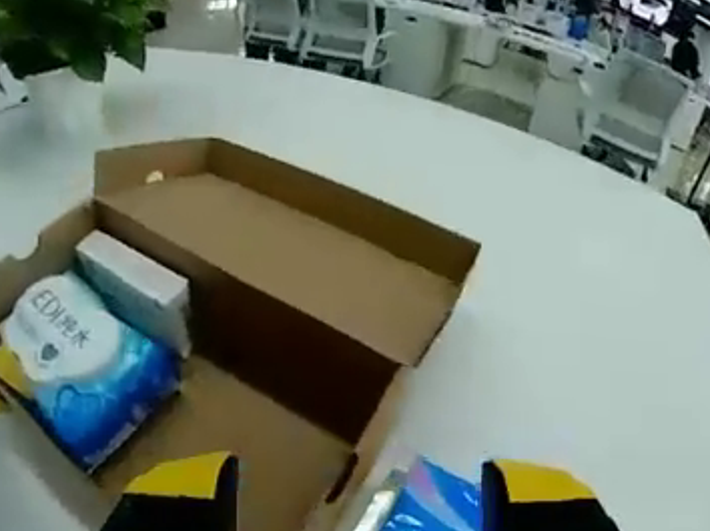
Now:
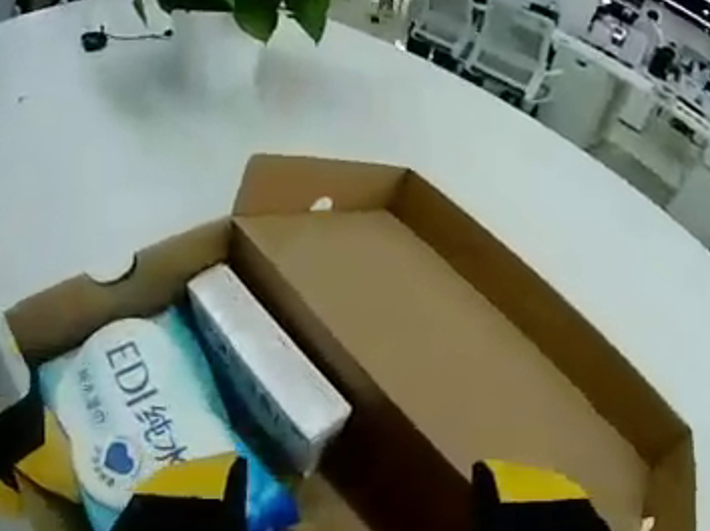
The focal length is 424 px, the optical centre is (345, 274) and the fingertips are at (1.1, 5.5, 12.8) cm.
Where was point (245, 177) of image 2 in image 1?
[96, 170]
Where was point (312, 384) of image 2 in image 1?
[162, 276]
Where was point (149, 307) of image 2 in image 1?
[54, 271]
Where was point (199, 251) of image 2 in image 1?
[78, 224]
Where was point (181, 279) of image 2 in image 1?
[71, 246]
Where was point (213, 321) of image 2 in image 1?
[96, 263]
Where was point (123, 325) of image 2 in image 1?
[40, 283]
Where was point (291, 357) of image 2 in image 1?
[147, 265]
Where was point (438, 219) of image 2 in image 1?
[245, 167]
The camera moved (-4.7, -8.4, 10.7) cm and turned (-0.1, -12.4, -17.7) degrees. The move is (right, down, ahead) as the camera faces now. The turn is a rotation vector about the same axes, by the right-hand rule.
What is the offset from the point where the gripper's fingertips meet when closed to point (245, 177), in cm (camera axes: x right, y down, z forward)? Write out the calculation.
Match in image 1: (96, 170)
Lens distortion: too large to triangulate
Depth ≈ 22.9 cm
Right of the camera ≈ -5.6 cm
Down from the camera ≈ -5.5 cm
From the fingertips = (right, down, depth) − fingertips = (-5.6, -5.5, 22.9) − (1.1, 5.5, 12.8) = (-6.7, -11.0, 10.1) cm
Between the fingers? no
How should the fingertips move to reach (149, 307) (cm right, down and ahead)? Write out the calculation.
Match in image 1: (54, 271)
Lens distortion: too large to triangulate
Depth ≈ 22.5 cm
Right of the camera ≈ -11.3 cm
Down from the camera ≈ 1.9 cm
From the fingertips = (right, down, depth) − fingertips = (-11.3, 1.9, 22.5) − (1.1, 5.5, 12.8) = (-12.4, -3.6, 9.7) cm
Between the fingers? no
